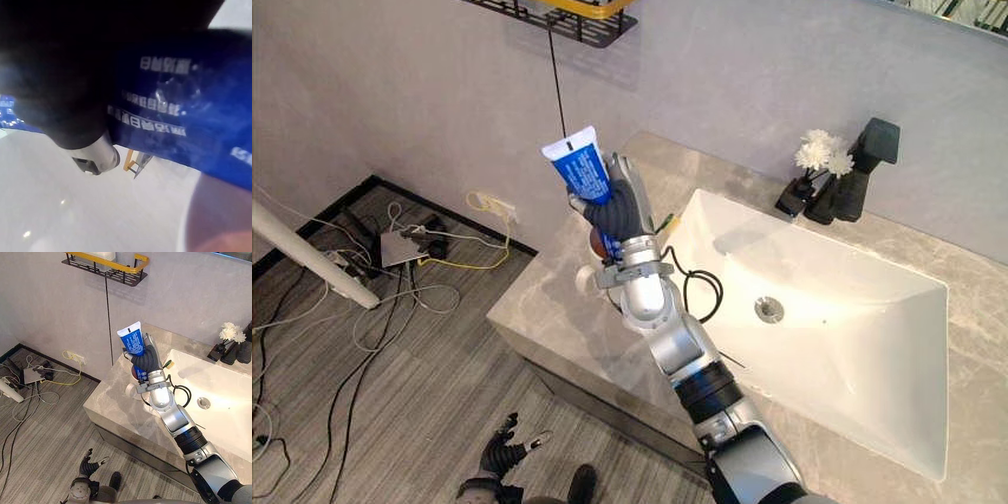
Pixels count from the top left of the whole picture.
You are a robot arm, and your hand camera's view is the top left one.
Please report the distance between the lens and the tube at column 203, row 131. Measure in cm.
6.3

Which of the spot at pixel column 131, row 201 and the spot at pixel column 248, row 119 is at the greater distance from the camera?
spot at pixel column 131, row 201

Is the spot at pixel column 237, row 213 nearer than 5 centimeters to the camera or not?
Nope

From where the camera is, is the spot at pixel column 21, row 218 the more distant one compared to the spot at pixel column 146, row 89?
Yep

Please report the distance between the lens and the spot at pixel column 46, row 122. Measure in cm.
6.3

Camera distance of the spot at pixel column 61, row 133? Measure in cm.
6.9

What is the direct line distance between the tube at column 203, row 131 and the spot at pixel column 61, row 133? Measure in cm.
5.8

